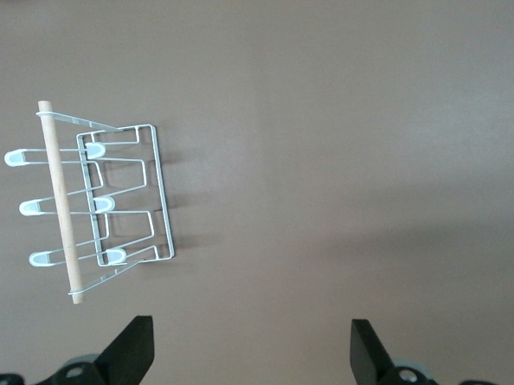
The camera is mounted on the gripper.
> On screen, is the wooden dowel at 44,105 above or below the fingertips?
In the photo, the wooden dowel at 44,105 is above the fingertips.
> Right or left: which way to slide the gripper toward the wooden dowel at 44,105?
Left, as far as I can tell.
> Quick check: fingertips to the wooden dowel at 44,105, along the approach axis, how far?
0.242 metres.
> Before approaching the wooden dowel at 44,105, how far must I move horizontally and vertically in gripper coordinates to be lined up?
Move 0.260 metres left and 0.166 metres up.
